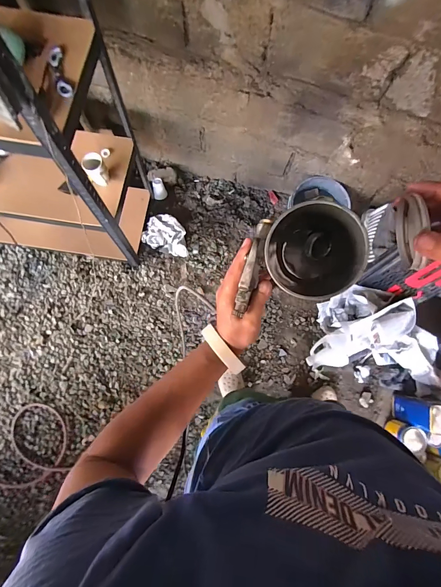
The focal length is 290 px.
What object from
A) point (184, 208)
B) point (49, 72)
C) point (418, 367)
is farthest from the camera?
point (184, 208)

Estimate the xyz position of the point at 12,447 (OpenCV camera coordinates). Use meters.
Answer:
(-0.974, 0.726, 1.383)

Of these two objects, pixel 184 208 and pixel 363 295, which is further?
pixel 184 208

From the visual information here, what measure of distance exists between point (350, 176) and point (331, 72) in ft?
1.51

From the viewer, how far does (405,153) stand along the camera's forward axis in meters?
1.10

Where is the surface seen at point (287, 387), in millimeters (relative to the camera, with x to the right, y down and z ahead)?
(324, 457, 1428)

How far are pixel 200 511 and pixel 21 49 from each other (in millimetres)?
1017

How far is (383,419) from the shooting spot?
1.34 metres

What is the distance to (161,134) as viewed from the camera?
1.48 meters

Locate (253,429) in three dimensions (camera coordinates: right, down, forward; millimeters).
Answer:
(44, 187, 402)

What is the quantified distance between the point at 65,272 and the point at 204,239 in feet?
2.42

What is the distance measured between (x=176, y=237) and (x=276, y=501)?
4.319 feet

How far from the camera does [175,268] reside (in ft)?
5.04

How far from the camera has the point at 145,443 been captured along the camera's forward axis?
0.38 meters

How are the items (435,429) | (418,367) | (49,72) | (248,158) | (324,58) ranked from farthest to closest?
1. (248,158)
2. (418,367)
3. (435,429)
4. (324,58)
5. (49,72)

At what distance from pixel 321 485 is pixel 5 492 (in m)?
1.74

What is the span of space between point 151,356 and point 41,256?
0.77m

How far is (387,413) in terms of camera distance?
1.34 m

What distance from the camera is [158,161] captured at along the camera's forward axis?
1.67 m

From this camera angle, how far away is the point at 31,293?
1514mm

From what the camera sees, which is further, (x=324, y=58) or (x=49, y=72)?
(x=324, y=58)

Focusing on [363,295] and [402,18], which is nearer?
[402,18]

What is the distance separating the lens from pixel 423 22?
2.426 feet
